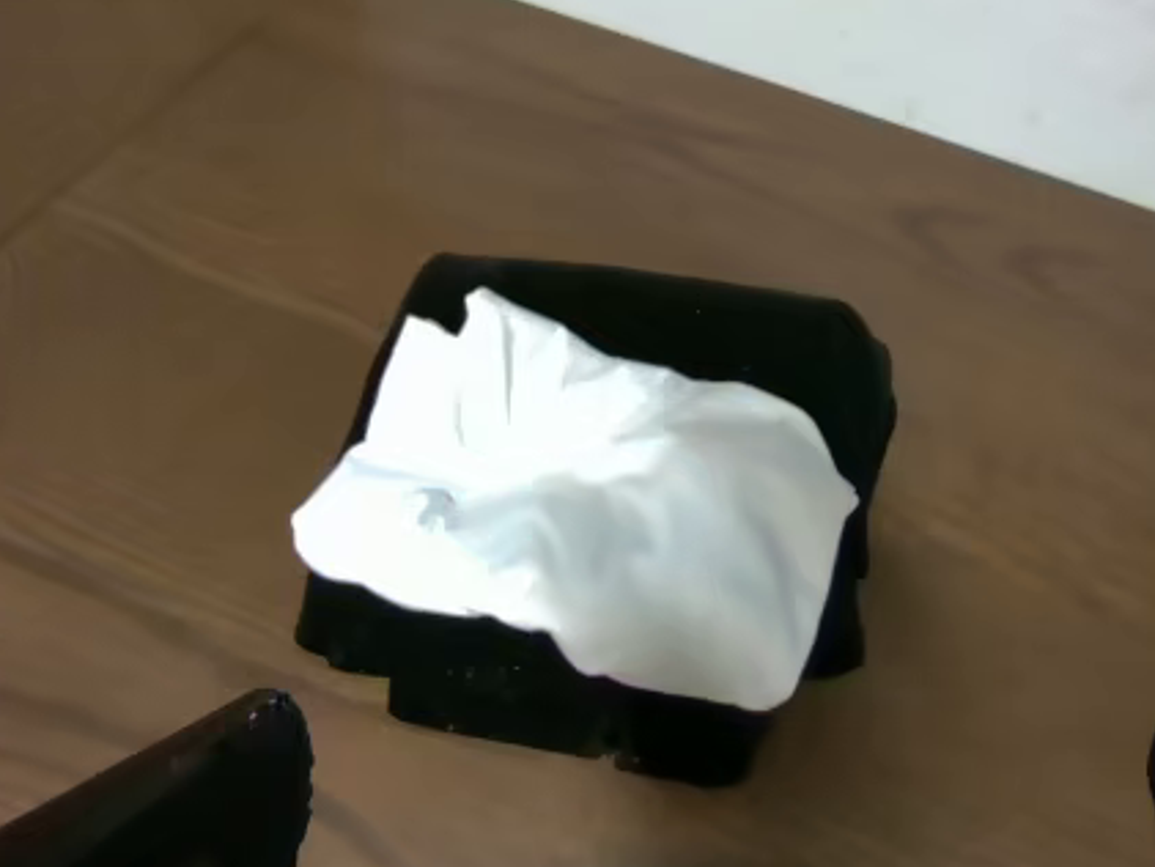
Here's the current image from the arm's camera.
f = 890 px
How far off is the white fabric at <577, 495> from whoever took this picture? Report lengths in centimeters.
About 41.0 cm.
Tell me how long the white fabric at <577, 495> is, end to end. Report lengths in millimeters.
Roughly 221 mm at its longest.
